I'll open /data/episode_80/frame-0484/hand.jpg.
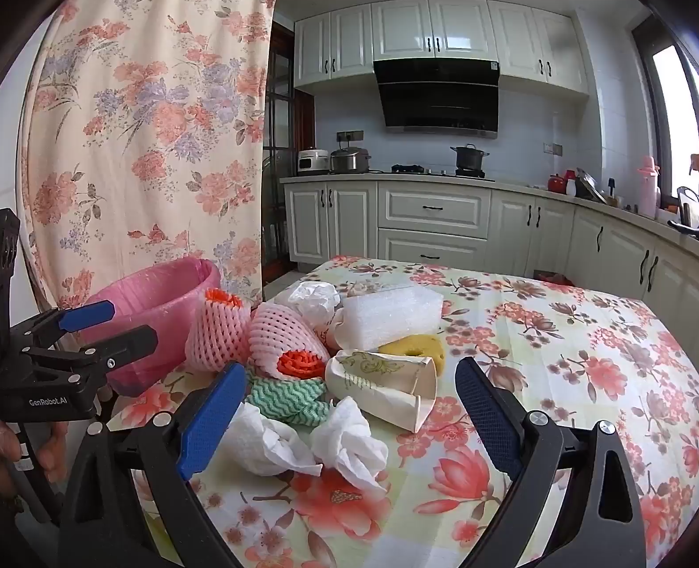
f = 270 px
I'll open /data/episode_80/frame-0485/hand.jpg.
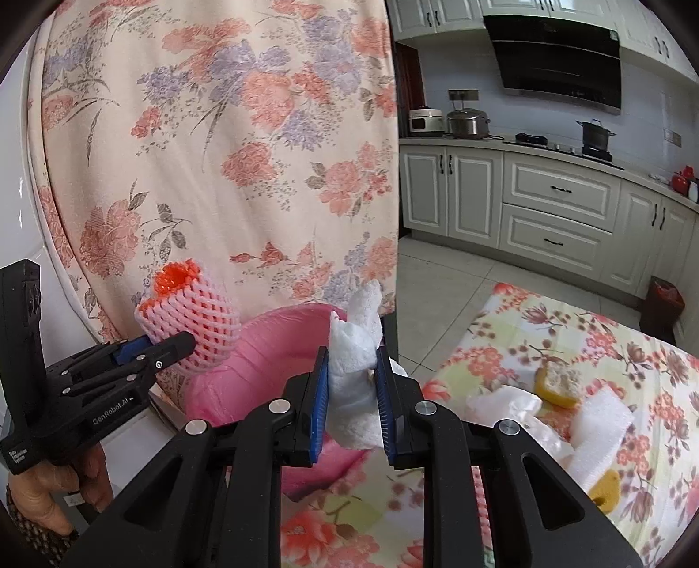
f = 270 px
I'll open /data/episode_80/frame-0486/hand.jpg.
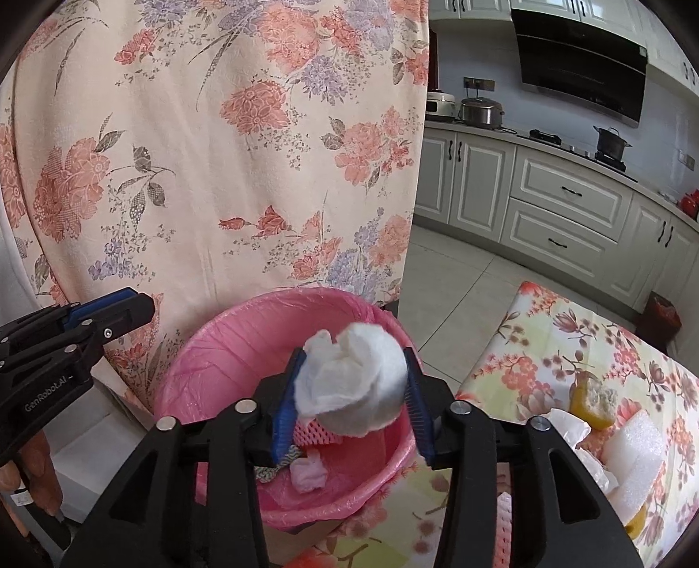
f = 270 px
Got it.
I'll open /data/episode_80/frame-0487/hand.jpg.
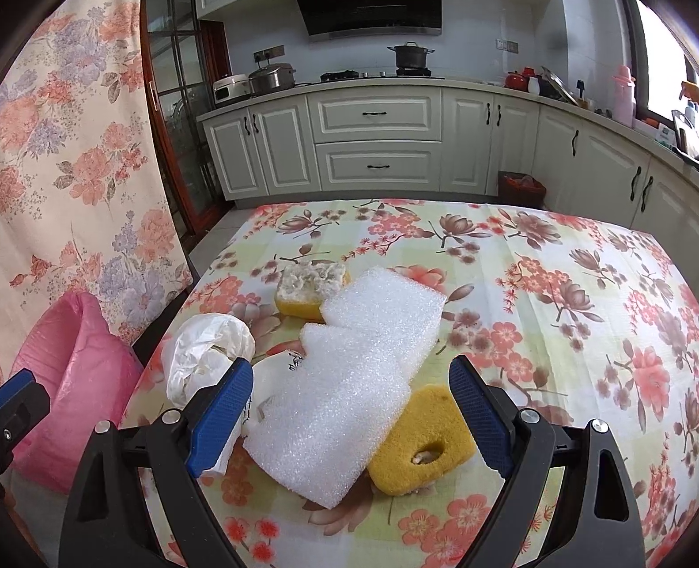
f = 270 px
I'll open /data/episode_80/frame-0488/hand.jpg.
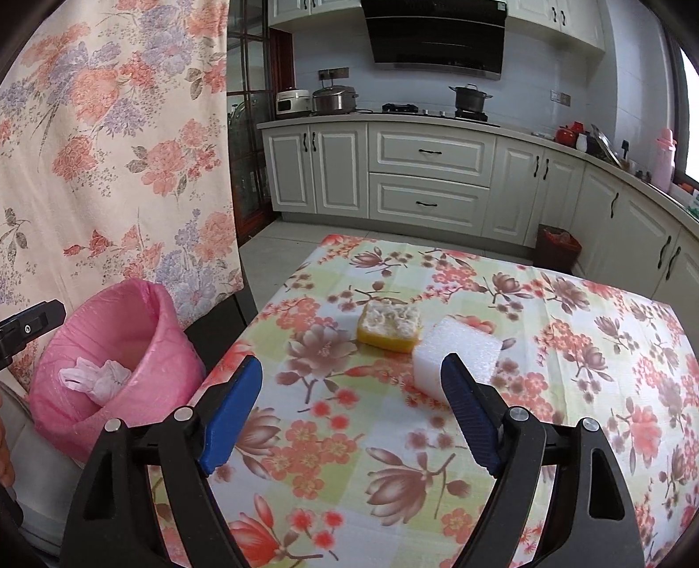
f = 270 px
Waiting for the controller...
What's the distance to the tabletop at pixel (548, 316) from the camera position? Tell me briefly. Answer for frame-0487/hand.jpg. Estimated at 20.7 centimetres.
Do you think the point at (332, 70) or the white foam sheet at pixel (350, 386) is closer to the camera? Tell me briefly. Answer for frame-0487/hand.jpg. the white foam sheet at pixel (350, 386)
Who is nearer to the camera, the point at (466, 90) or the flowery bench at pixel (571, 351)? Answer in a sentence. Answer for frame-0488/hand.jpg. The flowery bench at pixel (571, 351) is the nearer one.
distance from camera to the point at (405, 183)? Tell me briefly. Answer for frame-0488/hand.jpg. 151.5 centimetres or so.
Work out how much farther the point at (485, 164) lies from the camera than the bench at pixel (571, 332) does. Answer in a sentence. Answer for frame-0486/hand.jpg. The point at (485, 164) is farther by 103.8 centimetres.
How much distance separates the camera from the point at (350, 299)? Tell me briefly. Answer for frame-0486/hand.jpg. Maybe 27.5 centimetres.
